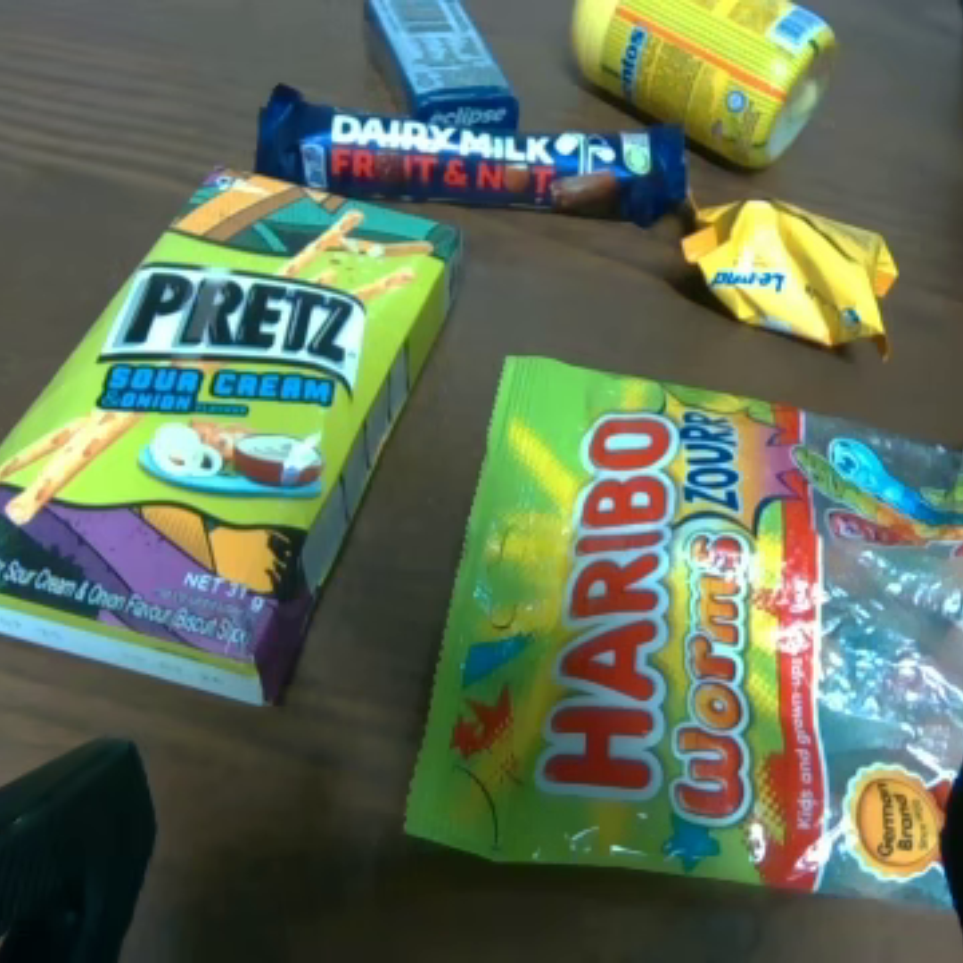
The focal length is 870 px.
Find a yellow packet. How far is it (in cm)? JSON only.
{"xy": [798, 271], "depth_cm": 27.7}
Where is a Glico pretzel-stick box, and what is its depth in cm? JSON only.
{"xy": [135, 547], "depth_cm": 18.5}
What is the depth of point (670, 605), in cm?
20.7
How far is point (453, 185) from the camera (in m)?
0.29
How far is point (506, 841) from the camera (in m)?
0.18
